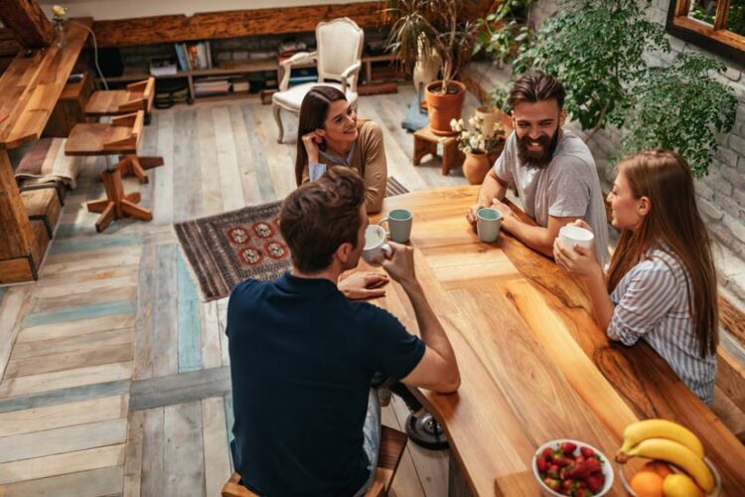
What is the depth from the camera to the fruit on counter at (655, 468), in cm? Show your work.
Edges: (644, 463), (673, 473)
Physical size across the view ≈ 5.9 cm
Apparent size = √((673 - 644)² + (473 - 463)²) = 31 px
Focal length ≈ 690 px
Depth = focal length · physical size / apparent size = 690 · 5.9 / 31 = 131.3 cm
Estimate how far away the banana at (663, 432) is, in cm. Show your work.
Edges: (622, 436), (700, 440)
Physical size across the view ≈ 15.6 cm
Apparent size = √((700 - 622)² + (440 - 436)²) = 78 px
Depth = focal length · physical size / apparent size = 690 · 15.6 / 78 = 138.0 cm
